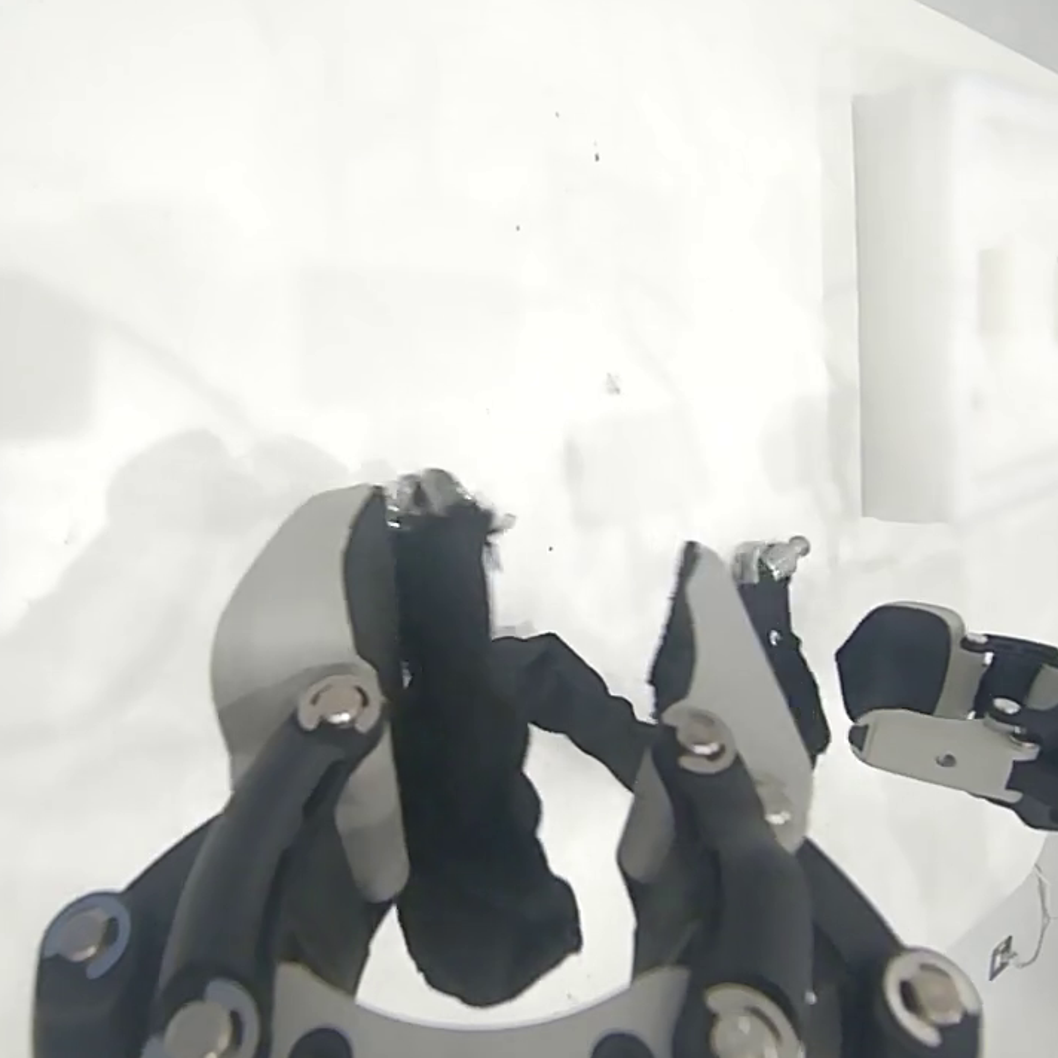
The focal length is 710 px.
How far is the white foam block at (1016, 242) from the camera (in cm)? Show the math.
Real span: about 20.0 cm
Opposite edges: (1013, 85), (1022, 498)
Span in pixels = sqrt((1022 - 1013)^2 + (498 - 85)^2) = 413 px
Depth = focal length * real span / span in pixels = 710 * 20.0 / 413 = 34.4 cm
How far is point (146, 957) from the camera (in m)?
0.07
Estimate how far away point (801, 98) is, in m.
0.30
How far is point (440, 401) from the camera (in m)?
0.23
